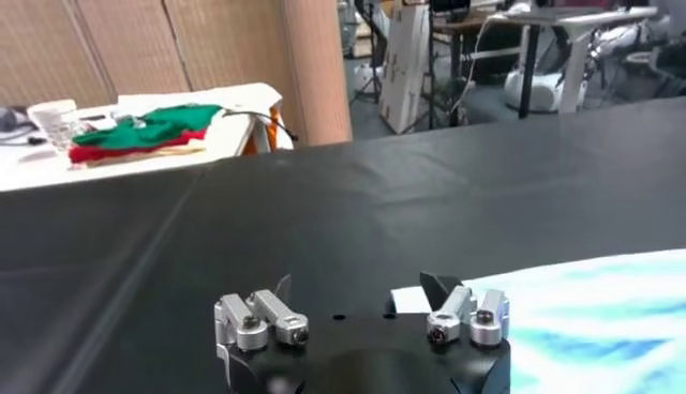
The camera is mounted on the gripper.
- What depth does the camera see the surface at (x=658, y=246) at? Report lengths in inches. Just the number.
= 11.5
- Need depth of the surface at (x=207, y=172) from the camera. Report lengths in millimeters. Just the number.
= 527
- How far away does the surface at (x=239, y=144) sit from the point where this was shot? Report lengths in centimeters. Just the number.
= 69.3
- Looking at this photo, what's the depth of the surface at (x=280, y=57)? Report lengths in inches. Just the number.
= 67.6
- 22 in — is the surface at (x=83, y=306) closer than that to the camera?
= yes
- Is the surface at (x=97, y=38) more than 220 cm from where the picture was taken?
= no
